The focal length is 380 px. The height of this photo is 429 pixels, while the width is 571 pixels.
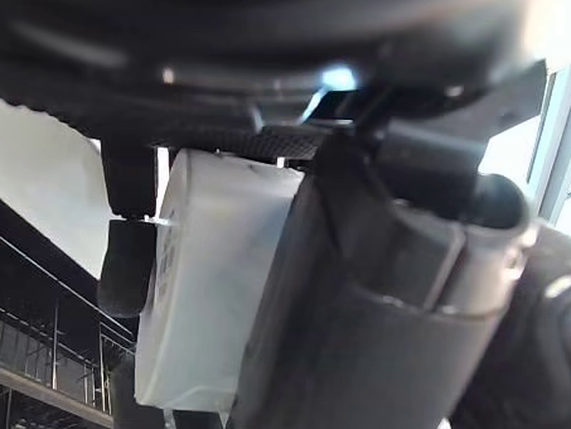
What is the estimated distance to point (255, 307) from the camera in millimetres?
82

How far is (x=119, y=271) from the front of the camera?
0.114m

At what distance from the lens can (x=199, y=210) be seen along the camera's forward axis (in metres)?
0.078

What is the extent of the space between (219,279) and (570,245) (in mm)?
67

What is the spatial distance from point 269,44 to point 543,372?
0.067 metres

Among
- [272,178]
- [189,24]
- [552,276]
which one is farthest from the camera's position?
[272,178]

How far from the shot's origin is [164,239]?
0.323 feet

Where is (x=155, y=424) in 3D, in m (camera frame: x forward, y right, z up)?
(0.123, -0.045, -0.072)

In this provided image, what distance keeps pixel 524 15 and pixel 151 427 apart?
0.141 m

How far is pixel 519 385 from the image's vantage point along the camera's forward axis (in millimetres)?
67

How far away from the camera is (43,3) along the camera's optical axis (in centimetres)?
4.4

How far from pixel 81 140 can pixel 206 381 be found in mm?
109

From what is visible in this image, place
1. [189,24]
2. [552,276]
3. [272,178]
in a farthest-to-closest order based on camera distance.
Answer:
[272,178] → [552,276] → [189,24]

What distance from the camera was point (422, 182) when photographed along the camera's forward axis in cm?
5.5

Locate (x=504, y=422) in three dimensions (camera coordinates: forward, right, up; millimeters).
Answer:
(69, 40, -38)

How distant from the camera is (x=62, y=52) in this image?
47 millimetres

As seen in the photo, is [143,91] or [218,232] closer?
[143,91]

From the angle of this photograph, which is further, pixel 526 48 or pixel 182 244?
pixel 182 244

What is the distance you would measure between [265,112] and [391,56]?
0.018 m

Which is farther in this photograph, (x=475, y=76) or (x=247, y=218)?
(x=247, y=218)

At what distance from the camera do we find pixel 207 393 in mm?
88

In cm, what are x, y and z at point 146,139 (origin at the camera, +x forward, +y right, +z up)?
(8.7, -3.2, 1.7)
